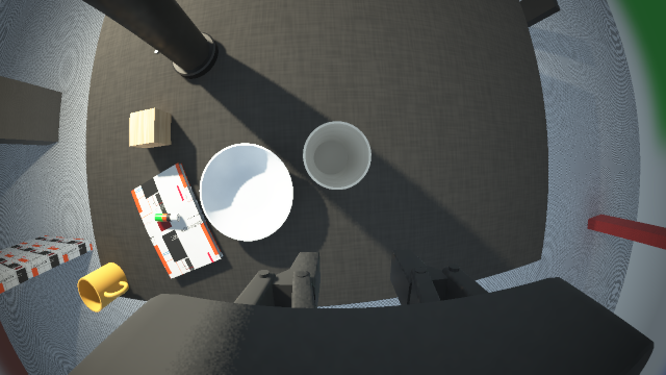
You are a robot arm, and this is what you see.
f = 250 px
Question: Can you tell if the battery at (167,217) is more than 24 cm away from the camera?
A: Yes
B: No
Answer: A

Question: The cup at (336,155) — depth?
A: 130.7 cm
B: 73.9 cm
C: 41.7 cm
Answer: C

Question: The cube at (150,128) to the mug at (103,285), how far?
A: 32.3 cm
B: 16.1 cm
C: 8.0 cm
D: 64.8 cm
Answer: A

